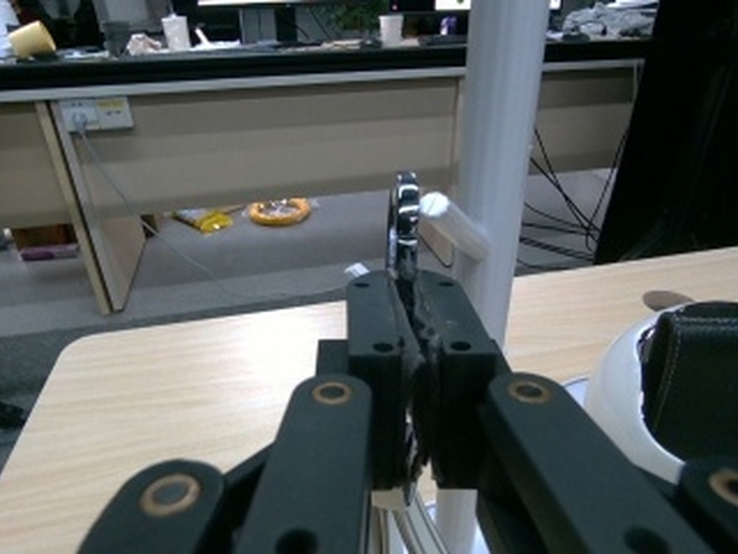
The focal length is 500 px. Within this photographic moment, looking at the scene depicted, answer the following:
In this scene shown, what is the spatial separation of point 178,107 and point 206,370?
1201 mm

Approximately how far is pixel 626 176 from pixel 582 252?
0.57 meters

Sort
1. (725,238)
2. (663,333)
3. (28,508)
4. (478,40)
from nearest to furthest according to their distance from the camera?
1. (478,40)
2. (663,333)
3. (28,508)
4. (725,238)

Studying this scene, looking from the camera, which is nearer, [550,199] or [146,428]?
[146,428]

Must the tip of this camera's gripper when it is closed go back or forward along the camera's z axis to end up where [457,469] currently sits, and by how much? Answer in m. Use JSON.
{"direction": "back", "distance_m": 0.031}

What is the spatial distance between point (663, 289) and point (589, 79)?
57.39 inches

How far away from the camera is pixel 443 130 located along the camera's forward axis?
5.417ft

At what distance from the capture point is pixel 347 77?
1.18m

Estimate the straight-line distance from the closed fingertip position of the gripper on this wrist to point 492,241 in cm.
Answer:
5.5

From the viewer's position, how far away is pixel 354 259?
1986 millimetres

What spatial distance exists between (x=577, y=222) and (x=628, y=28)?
2.516 feet

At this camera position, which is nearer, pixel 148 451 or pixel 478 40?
pixel 478 40

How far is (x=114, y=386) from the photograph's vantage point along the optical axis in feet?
1.24

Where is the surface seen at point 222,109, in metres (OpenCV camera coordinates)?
(-0.420, -0.479, 1.423)

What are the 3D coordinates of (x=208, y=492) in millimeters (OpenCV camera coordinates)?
(-18, 24, 55)

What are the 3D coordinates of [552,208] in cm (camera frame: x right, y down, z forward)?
(79.2, -29.4, 217.7)

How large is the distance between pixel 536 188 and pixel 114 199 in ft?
5.41

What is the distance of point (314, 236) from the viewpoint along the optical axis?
2.17m

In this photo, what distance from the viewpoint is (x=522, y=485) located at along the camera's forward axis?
61mm

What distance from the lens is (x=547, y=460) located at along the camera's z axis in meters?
0.06

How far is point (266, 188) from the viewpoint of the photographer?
1577mm

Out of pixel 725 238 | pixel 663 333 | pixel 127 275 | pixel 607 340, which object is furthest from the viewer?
pixel 127 275

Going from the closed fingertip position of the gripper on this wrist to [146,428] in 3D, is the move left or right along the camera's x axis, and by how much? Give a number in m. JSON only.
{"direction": "left", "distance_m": 0.161}

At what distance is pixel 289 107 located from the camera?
147.3 cm

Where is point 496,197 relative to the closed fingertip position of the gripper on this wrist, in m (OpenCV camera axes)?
(0.031, -0.031, 0.036)

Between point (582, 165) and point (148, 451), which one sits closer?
point (148, 451)

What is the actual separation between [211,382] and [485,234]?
0.29 meters
